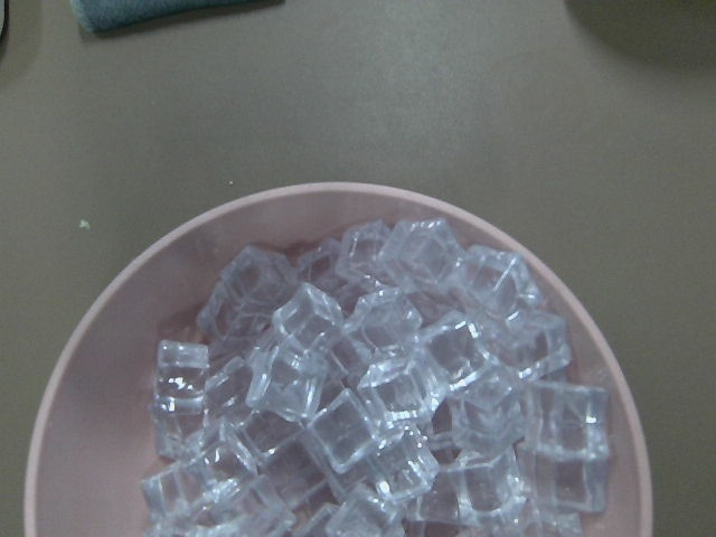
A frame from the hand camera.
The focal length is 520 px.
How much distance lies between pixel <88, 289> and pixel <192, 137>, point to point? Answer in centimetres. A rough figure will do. 10
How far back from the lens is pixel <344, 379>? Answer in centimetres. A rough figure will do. 22
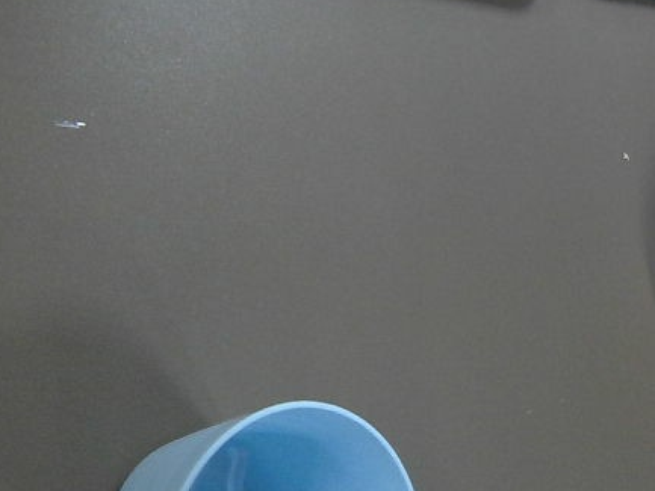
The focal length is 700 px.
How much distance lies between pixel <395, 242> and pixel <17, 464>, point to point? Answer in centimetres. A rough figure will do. 18
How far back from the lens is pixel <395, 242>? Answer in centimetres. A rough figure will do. 33
